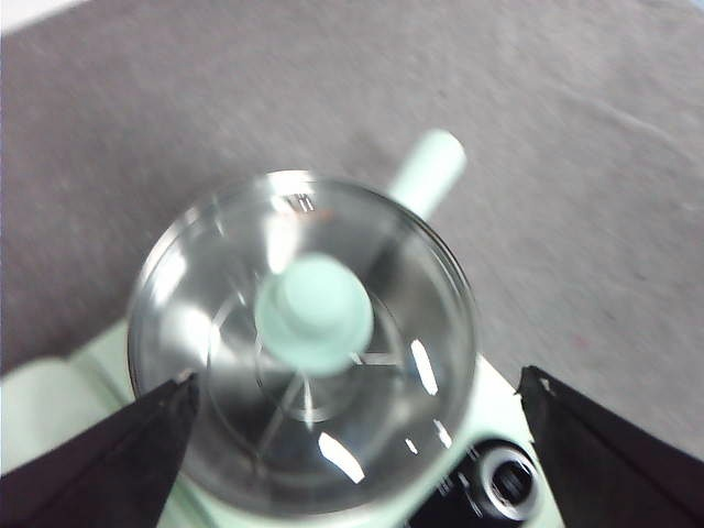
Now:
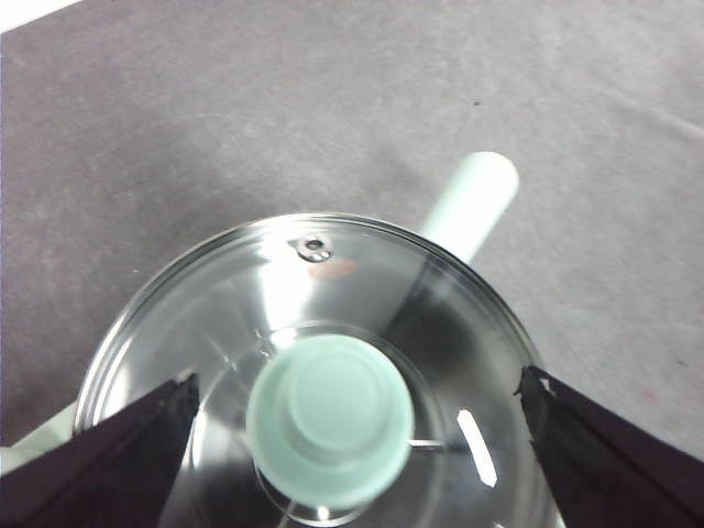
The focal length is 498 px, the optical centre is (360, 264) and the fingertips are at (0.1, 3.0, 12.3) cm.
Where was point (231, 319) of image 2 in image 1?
[238, 259]
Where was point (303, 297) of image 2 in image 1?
[294, 242]
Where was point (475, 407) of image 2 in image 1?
[425, 336]
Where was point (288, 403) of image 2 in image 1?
[288, 297]
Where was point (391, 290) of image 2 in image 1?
[363, 237]
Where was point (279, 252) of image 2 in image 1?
[275, 204]
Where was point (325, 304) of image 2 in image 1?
[311, 247]
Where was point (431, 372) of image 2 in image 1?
[394, 309]
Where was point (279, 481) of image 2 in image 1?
[282, 353]
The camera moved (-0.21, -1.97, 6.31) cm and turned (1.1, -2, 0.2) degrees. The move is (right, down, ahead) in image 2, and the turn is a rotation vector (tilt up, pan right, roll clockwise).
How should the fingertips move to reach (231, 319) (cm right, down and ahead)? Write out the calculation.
In image 1: (238, 259)
Lens distortion: small
With the camera's turn undone = (238, 259) rotated by (-1.1, 2, -0.2) degrees = (256, 269)
Disparity in y = 269 - 319 = -50 px
Pixels from centre = 269 - 264 = 5 px
Depth = (focal length * move down - pixels from centre * move ahead) / disparity = (498 * (-1.97) - 5 * 6.31) / (-50) = (-981.06 - 31.55) / (-50) = -1012.61 / (-50) = 20.3 cm
Right of the camera = (x - centre x) * depth / focal length = (231 - 360) * 20.3 / 498 = -5.3 cm
Down from the camera = (y - centre y) * depth / focal length = (319 - 264) * 20.3 / 498 = 2.2 cm
Offset = (right, down, depth) - fingertips = (-5.3, 2.2, 20.3) - (0.1, 3.0, 12.3) = (-5.4, -0.8, 8.0) cm
Between the fingers? no
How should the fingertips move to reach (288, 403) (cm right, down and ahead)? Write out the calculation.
In image 1: (288, 297)
Lens distortion: small
With the camera's turn undone = (288, 297) rotated by (-1.1, 2, -0.2) degrees = (306, 307)
Disparity in y = 307 - 403 = -96 px
Pixels from centre = 307 - 264 = 43 px
Depth = (focal length * move down - pixels from centre * move ahead) / disparity = (498 * (-1.97) - 43 * 6.31) / (-96) = (-981.06 - 271.33) / (-96) = -1252.39 / (-96) = 13.0 cm
Right of the camera = (x - centre x) * depth / focal length = (288 - 360) * 13.0 / 498 = -1.9 cm
Down from the camera = (y - centre y) * depth / focal length = (403 - 264) * 13.0 / 498 = 3.6 cm
Offset = (right, down, depth) - fingertips = (-1.9, 3.6, 13.0) - (0.1, 3.0, 12.3) = (-2.0, 0.6, 0.7) cm
Between the fingers? yes
